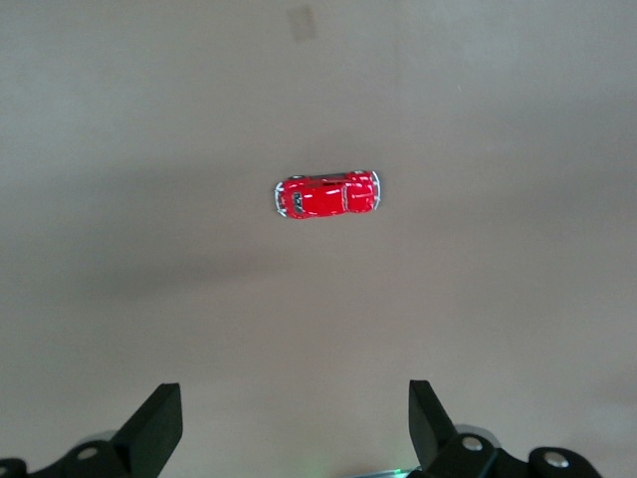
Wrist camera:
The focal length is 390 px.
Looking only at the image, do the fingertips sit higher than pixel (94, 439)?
yes

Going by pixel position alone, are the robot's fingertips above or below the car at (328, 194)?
below

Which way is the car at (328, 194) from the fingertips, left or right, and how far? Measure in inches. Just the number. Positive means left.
-0.7

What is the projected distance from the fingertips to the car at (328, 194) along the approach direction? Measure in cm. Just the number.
26.1

